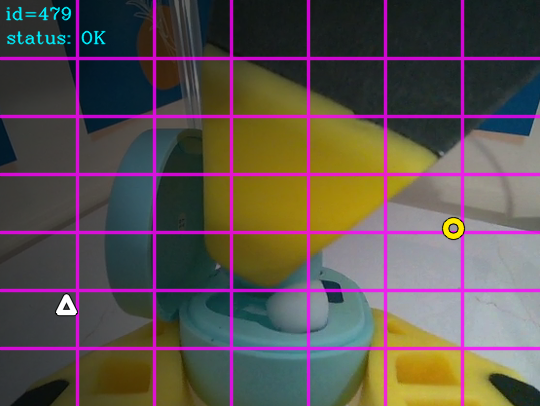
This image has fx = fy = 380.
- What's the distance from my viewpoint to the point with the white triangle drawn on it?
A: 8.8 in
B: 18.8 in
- B
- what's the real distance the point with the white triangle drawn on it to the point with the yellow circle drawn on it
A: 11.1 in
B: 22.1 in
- B
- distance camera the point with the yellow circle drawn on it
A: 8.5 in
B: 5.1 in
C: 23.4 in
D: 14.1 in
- C
